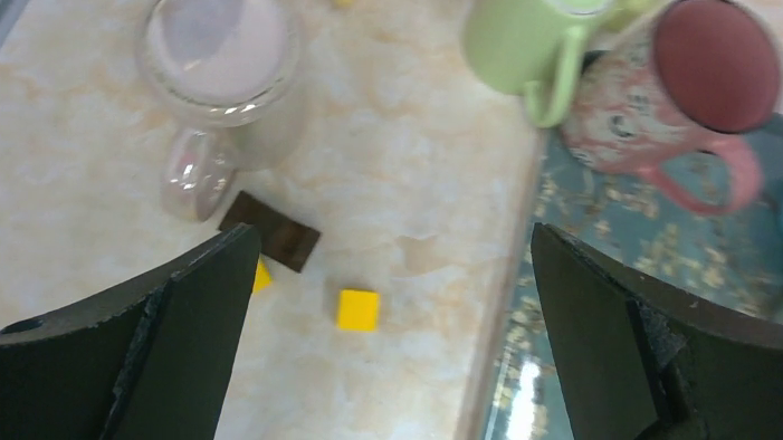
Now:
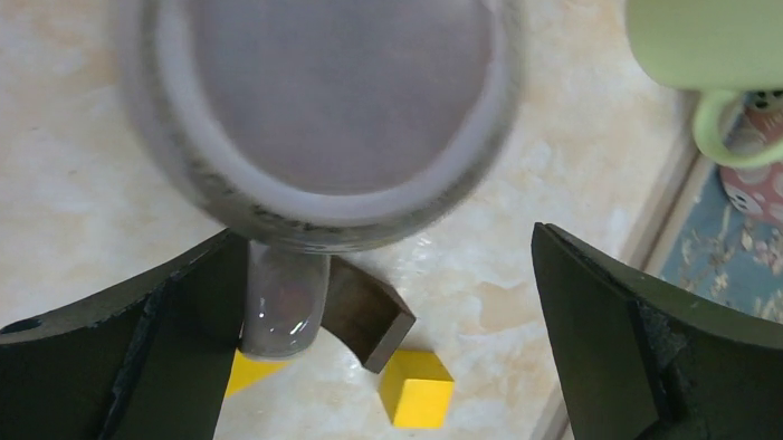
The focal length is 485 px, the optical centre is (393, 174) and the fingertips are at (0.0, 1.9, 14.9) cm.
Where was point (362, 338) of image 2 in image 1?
[287, 253]
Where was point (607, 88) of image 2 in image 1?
[464, 100]
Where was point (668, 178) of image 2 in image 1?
[530, 154]
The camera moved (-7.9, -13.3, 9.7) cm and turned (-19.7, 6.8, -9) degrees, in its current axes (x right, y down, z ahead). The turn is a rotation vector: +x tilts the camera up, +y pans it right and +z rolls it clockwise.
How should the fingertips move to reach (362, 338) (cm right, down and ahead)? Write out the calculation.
In image 1: (287, 253)
Lens distortion: small
With the camera's turn undone = (287, 253) rotated by (19.7, -6.8, 9) degrees = (225, 62)
Shift in y = 62 − 338 = -276 px
Pixels from centre = 62 − 174 = -112 px
Depth = (focal length × move down − pixels from centre × move ahead) / shift = (485 × (-13.3) − (-112) × 9.7) / (-276) = (-6450.5 − (-1086.4)) / (-276) = -5364.1 / (-276) = 19.4 cm
Right of the camera = (x − centre x) × depth / focal length = (362 − 393) × 19.4 / 485 = -1.2 cm
Down from the camera = (y − centre y) × depth / focal length = (338 − 174) × 19.4 / 485 = 6.6 cm
From the fingertips = (right, down, depth) − fingertips = (-1.2, 6.6, 19.4) − (0.0, 1.9, 14.9) = (-1.2, 4.7, 4.5) cm
Would the fingertips close on that exact spot? no
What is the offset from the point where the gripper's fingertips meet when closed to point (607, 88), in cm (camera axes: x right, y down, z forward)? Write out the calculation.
In image 1: (464, 100)
Lens distortion: small
With the camera's turn undone = (464, 100) rotated by (19.7, -6.8, 9) degrees = (436, -76)
Shift in x = 436 − 607 = -171 px
Pixels from centre = 436 − 393 = 43 px
Depth = (focal length × move right − pixels from centre × move ahead) / shift = (485 × (-7.9) − 43 × 9.7) / (-171) = (-3831.5 − 417.1) / (-171) = -4248.6 / (-171) = 24.8 cm
Right of the camera = (x − centre x) × depth / focal length = (607 − 393) × 24.8 / 485 = 10.9 cm
Down from the camera = (y − centre y) × depth / focal length = (88 − 174) × 24.8 / 485 = -4.4 cm
From the fingertips = (right, down, depth) − fingertips = (10.9, -4.4, 24.8) − (0.0, 1.9, 14.9) = (10.9, -6.3, 9.9) cm
Would the fingertips close on that exact spot? no
